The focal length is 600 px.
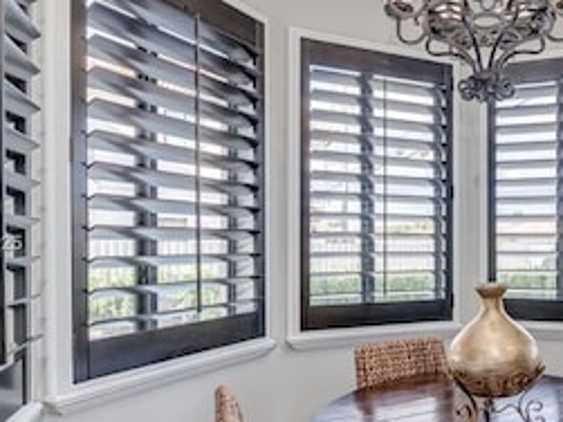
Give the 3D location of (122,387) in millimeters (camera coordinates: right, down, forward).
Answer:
(-507, 612, 2272)

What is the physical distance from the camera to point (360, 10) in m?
3.19

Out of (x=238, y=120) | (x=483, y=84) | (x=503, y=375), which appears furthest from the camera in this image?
(x=238, y=120)

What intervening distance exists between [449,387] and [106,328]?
4.10 feet

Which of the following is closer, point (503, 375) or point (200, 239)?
point (503, 375)

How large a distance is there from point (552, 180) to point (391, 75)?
3.38 ft

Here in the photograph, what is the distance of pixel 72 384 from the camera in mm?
2146

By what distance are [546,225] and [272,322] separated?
1508mm

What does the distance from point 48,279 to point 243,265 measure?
0.91m

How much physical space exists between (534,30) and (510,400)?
51.5 inches

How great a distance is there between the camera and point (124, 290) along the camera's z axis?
2323mm

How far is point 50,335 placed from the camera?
210 centimetres

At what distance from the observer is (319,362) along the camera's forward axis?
3.05 metres

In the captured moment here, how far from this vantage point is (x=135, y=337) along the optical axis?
2.36 m

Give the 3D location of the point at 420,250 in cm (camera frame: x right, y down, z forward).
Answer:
(76, 21, 319)

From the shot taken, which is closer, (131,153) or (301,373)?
(131,153)

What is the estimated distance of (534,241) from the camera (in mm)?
3036

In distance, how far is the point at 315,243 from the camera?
3054mm

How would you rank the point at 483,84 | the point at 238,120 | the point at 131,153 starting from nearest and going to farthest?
the point at 483,84 < the point at 131,153 < the point at 238,120

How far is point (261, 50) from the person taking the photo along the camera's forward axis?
295 cm

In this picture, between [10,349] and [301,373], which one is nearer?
[10,349]

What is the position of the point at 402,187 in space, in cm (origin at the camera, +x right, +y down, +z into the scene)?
(66, -13, 317)

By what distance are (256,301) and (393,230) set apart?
0.81 m
